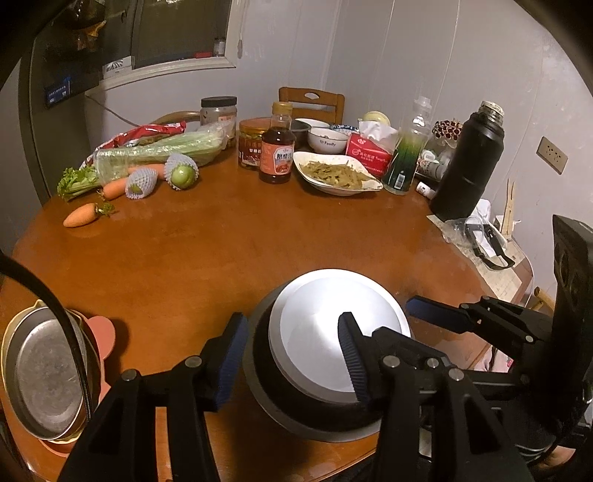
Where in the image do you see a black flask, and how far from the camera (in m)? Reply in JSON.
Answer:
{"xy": [467, 164], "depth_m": 0.324}

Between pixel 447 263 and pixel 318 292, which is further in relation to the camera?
pixel 447 263

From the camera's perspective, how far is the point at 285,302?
16.3 cm

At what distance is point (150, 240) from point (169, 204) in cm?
9.1

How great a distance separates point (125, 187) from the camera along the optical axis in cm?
32.4

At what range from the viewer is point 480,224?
392mm

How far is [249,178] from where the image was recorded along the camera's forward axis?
0.42m

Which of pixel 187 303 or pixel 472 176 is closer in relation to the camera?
pixel 187 303

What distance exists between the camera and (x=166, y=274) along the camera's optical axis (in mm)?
237

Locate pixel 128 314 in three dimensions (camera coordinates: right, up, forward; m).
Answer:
(-0.180, -0.060, 0.192)

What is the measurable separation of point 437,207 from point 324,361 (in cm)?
44.8

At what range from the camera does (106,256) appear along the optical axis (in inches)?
9.33

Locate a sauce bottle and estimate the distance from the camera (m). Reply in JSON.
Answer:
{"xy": [276, 156], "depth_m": 0.368}

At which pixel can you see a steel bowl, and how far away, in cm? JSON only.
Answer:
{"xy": [308, 326], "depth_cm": 17.1}

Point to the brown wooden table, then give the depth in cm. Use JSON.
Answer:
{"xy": [223, 241], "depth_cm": 28.8}

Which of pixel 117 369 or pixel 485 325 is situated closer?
pixel 485 325

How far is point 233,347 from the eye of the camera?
0.09 meters

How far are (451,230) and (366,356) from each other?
39.2cm

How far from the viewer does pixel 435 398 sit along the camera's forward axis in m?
0.06

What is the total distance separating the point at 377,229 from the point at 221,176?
30.7 centimetres

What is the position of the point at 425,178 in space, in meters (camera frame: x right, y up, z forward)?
(0.381, 0.233, 0.553)
